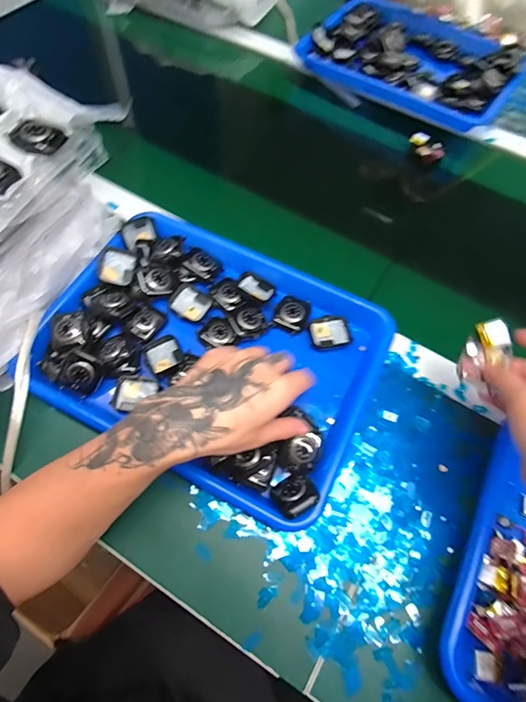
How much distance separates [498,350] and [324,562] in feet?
0.801

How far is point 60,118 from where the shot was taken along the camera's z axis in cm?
35.8

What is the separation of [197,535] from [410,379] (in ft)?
0.881

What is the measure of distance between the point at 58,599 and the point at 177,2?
123.8 centimetres

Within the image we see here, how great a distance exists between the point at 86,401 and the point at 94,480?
5.17 inches

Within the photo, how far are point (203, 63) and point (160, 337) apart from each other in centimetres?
65.4

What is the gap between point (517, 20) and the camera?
0.747 meters

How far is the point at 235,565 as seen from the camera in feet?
1.055

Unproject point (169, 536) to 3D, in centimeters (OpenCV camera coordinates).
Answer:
(-8.4, 16.7, 32.9)

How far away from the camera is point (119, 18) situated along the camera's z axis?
28.86 inches

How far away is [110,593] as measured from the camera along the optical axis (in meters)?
0.714

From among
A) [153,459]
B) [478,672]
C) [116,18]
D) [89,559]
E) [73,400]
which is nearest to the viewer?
[153,459]

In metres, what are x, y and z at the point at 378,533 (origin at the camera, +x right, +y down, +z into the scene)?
(0.106, 0.167, 0.338)

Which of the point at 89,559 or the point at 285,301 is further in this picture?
the point at 89,559

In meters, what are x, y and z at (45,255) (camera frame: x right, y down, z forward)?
(-0.219, -0.095, 0.380)

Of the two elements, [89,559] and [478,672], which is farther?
[89,559]

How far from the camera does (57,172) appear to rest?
0.345m

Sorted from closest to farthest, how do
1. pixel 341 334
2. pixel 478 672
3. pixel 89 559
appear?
pixel 478 672, pixel 341 334, pixel 89 559

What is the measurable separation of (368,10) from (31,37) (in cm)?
64.2

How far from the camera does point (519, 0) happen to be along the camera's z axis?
72.0cm

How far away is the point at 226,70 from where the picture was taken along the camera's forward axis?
757 mm

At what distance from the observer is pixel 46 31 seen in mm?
769

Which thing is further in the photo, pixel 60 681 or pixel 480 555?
pixel 60 681
